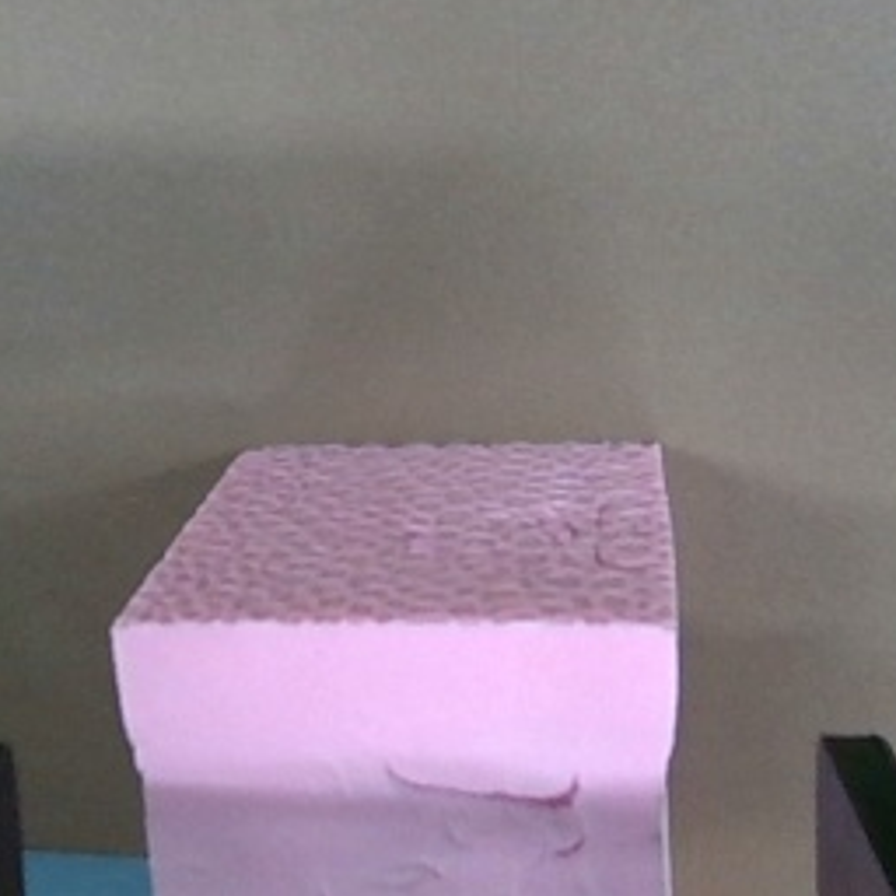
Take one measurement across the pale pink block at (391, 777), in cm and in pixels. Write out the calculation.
True size ≈ 5.1 cm
Edges: (140, 782), (665, 773)
Size in the image = √((665 − 140)² + (782 − 773)²) = 525 px
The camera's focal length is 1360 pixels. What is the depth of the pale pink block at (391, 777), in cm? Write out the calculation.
Distance from the camera = focal length × true size / size in the image = 1360 × 5.1 / 525 = 13.2 cm
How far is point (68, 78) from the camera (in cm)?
18.5
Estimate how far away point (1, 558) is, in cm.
20.0
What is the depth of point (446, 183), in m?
0.18
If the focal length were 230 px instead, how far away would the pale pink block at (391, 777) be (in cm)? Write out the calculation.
Distance from the camera = focal length × true size / size in the image = 230 × 5.1 / 525 = 2.2 cm
